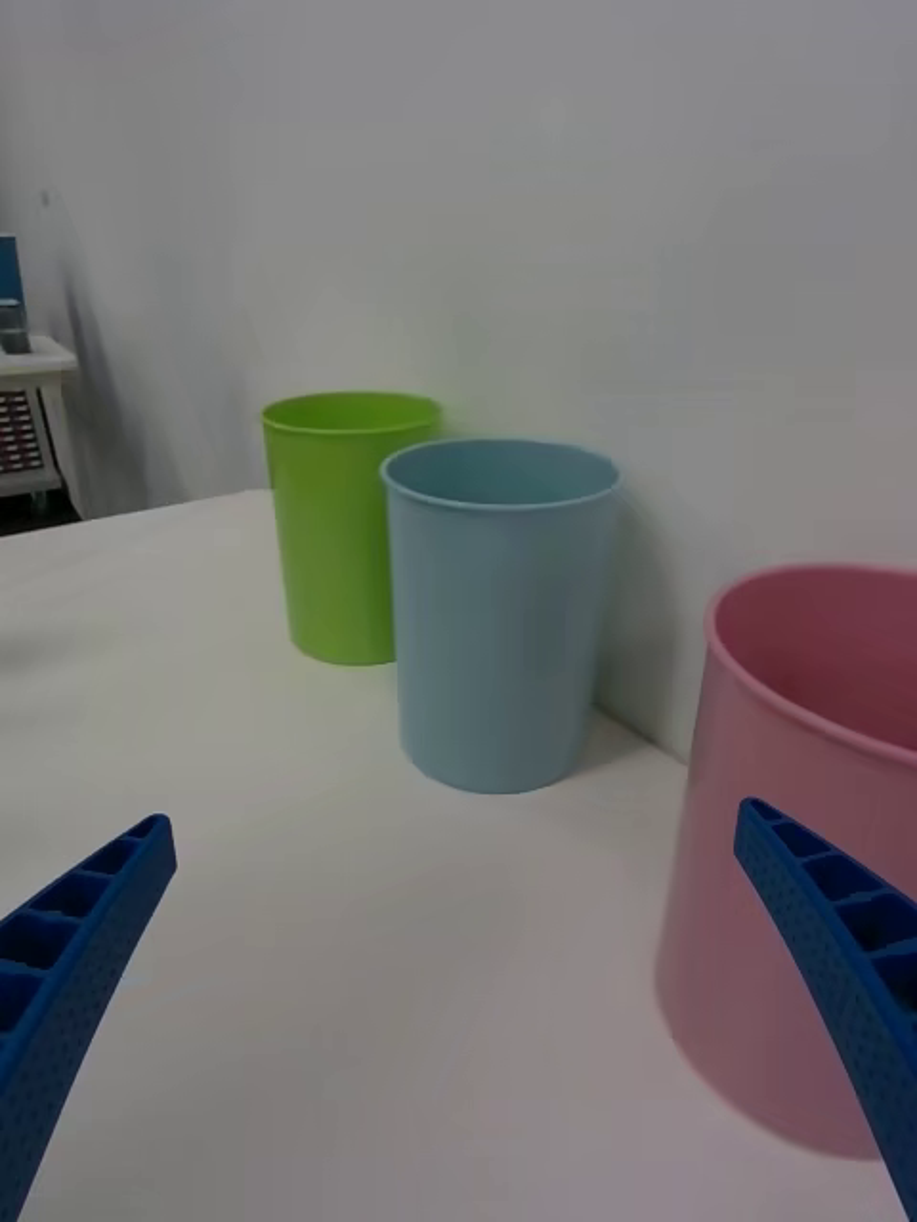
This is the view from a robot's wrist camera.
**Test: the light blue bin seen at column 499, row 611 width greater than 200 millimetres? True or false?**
false

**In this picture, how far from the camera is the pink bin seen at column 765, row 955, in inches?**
I'd estimate 12.2 inches.

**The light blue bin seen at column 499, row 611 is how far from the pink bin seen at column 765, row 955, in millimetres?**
Roughly 245 millimetres in a straight line.

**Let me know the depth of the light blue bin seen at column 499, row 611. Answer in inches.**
The light blue bin seen at column 499, row 611 sits about 18.9 inches away.

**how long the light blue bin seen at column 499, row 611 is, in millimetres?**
266 millimetres end to end.

